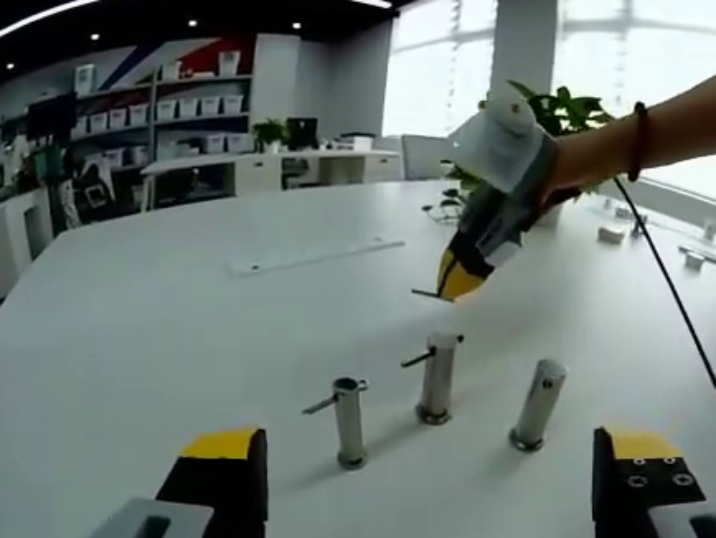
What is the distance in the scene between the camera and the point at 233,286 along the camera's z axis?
17.02 inches

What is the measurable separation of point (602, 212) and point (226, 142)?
5042mm

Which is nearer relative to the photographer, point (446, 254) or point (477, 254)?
point (477, 254)

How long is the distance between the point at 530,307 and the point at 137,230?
813 millimetres

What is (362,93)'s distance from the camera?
4901 millimetres

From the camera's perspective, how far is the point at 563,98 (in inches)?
26.58

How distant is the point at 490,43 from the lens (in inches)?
109.17

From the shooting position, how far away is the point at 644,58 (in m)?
1.50

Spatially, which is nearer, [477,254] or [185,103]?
[477,254]

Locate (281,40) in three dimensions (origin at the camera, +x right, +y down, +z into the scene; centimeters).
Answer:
(-144.1, -373.6, 481.9)

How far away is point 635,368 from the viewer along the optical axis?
0.25 metres

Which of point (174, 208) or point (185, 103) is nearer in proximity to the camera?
point (174, 208)

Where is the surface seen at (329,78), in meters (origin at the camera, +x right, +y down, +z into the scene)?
(-0.647, -3.412, 5.654)

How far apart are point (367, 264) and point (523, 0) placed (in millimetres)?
3300

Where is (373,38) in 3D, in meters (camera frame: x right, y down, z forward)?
(0.080, -3.464, 4.467)

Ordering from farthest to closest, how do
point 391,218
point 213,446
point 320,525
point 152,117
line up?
point 152,117 → point 391,218 → point 320,525 → point 213,446

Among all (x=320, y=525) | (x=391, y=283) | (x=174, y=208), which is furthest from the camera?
(x=174, y=208)

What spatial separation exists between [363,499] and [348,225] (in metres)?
0.58

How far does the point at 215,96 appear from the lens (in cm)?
461.1

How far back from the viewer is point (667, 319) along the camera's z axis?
0.34m

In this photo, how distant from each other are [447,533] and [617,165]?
0.29 metres

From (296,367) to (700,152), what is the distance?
388mm

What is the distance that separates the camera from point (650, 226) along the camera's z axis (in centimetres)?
91.7
